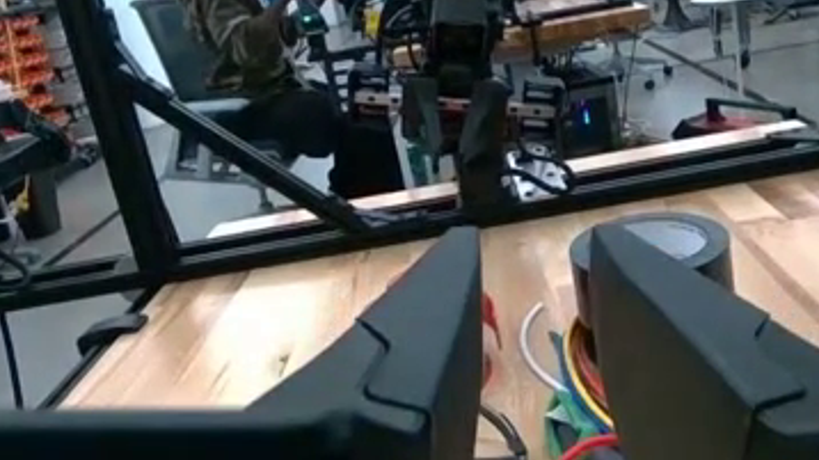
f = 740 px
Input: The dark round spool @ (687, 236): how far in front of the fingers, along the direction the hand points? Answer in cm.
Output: 34.8 centimetres
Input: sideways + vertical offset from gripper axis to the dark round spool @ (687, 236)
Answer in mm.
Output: right: 143 millimetres and down: 183 millimetres
